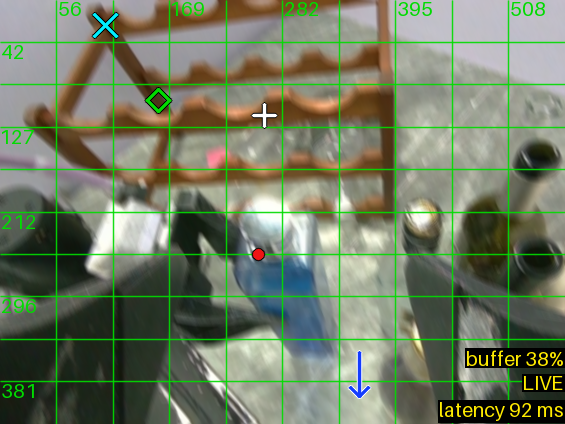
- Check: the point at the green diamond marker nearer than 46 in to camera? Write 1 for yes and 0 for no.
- 1
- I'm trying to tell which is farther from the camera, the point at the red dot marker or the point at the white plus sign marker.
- the point at the white plus sign marker
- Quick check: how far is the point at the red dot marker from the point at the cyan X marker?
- 20 in
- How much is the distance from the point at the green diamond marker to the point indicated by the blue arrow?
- 23 in
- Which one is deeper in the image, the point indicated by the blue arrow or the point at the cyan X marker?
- the point at the cyan X marker
